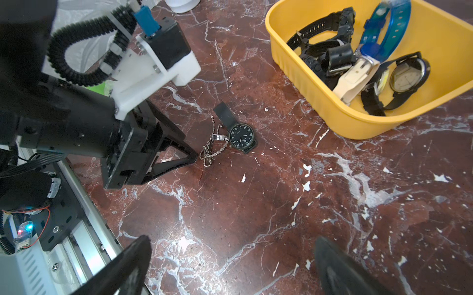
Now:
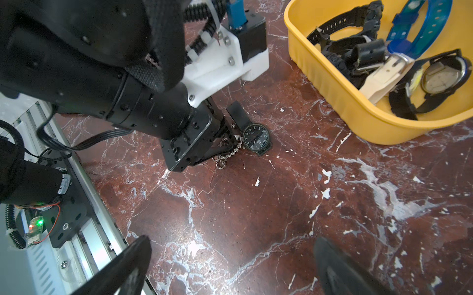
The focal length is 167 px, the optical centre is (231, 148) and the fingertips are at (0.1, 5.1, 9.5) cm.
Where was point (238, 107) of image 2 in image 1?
[224, 108]
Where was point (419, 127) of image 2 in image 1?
[385, 122]
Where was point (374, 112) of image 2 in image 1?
[345, 110]
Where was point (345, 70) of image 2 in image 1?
[321, 72]
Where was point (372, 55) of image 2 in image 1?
[341, 58]
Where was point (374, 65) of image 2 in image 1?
[343, 67]
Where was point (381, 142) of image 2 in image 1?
[355, 137]
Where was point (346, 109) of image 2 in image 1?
[322, 107]
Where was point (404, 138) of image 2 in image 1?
[375, 133]
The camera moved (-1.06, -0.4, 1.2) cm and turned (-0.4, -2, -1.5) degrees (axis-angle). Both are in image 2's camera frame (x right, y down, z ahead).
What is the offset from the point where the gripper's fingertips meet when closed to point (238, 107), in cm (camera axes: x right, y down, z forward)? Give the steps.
Same point in image 1: (224, 108)
Lens distortion: small
With the camera's turn undone = (224, 108) rotated by (0.4, 2, 1.5) degrees = (231, 107)
Parallax in x = 231 - 238 = -7 px, too small to triangulate
Estimated depth ≈ 24.9 cm
Right of the camera ≈ 1.1 cm
Down from the camera ≈ -5.7 cm
Offset = (right, down, depth) - fingertips = (1.1, -5.7, 24.9) - (0.1, 5.1, 9.5) = (1.0, -10.8, 15.4) cm
Between the fingers? no
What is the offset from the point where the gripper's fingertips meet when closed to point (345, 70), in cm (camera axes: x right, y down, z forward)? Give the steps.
Same point in image 1: (321, 72)
Lens distortion: small
With the camera's turn undone = (321, 72) rotated by (0.4, 2, 1.5) degrees = (331, 72)
Parallax in x = 331 - 345 = -14 px
Pixels from centre = 331 - 231 = 100 px
Depth = (focal length × move right - pixels from centre × move ahead) / parallax = (167 × (-1.06) - 100 × 1.2) / (-14) = (-177.02 - 120) / (-14) = -297.02 / (-14) = 21.2 cm
Right of the camera ≈ 14.6 cm
Down from the camera ≈ -9.2 cm
Offset = (right, down, depth) - fingertips = (14.6, -9.2, 21.2) - (0.1, 5.1, 9.5) = (14.5, -14.3, 11.7) cm
Between the fingers? no
